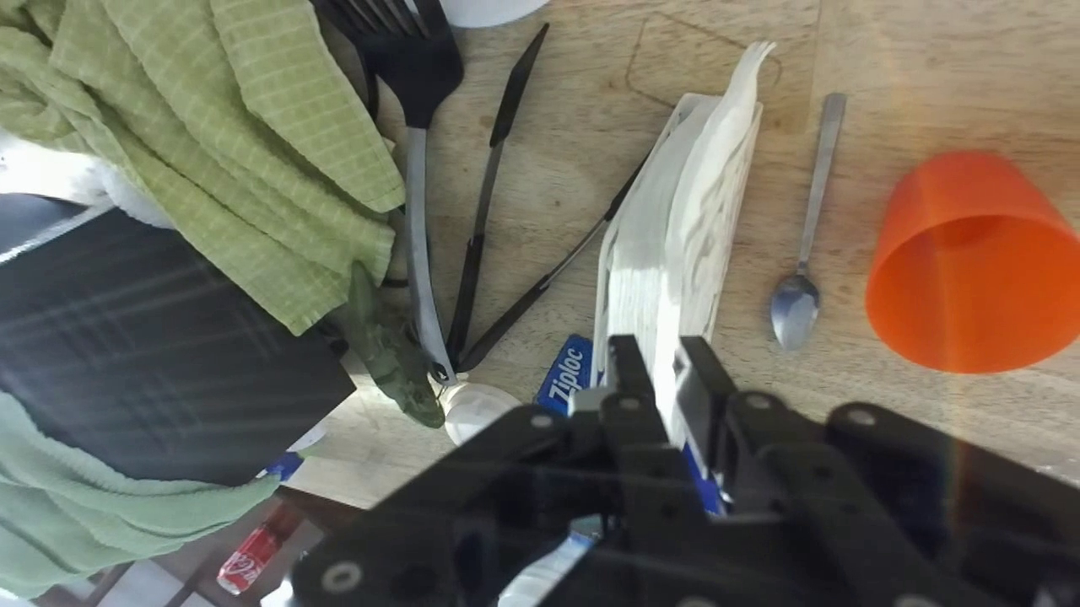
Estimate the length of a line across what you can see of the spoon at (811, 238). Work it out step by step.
True size ≈ 14.5 cm
Edges: (784, 348), (846, 102)
Size in the image = sqrt((846 - 784)^2 + (348 - 102)^2) = 254 px
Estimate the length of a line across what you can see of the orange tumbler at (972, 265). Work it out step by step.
True size ≈ 10.2 cm
Edges: (972, 151), (972, 373)
Size in the image = 373 - 151 = 222 px
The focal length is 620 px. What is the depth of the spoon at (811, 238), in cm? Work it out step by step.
Depth = focal length * true size / size in the image = 620 * 14.5 / 254 = 35.4 cm
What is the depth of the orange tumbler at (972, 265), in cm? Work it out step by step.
Depth = focal length * true size / size in the image = 620 * 10.2 / 222 = 28.5 cm
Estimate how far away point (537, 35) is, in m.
0.334
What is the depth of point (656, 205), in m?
0.216
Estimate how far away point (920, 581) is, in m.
0.073
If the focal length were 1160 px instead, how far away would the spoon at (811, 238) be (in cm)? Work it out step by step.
Depth = focal length * true size / size in the image = 1160 * 14.5 / 254 = 66.2 cm
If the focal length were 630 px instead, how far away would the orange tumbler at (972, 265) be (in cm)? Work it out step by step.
Depth = focal length * true size / size in the image = 630 * 10.2 / 222 = 28.9 cm
